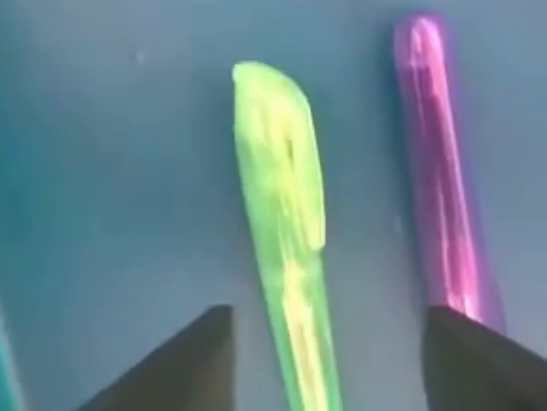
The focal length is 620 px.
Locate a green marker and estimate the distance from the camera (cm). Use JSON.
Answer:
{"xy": [292, 252], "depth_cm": 12.0}

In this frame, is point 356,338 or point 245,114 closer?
point 245,114

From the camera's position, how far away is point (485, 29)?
0.384 feet

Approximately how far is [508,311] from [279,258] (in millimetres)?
56

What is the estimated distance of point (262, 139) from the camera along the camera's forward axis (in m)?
0.114

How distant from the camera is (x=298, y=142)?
0.114 m

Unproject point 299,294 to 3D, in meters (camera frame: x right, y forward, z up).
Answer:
(0.005, 0.125, -0.018)

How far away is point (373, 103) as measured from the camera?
4.75 inches

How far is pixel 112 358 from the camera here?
13.8 cm

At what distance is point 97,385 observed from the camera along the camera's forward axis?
0.140 m

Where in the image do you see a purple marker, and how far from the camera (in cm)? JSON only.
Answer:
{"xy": [440, 194], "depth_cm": 12.1}

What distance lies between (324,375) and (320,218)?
3.6 centimetres

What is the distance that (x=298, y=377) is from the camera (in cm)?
13.1

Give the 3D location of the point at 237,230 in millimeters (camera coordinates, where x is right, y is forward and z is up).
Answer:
(-8, 129, -5)

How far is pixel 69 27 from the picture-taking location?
4.51 inches

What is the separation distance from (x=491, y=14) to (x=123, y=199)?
80 mm

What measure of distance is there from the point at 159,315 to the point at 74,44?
59 millimetres

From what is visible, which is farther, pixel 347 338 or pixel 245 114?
pixel 347 338
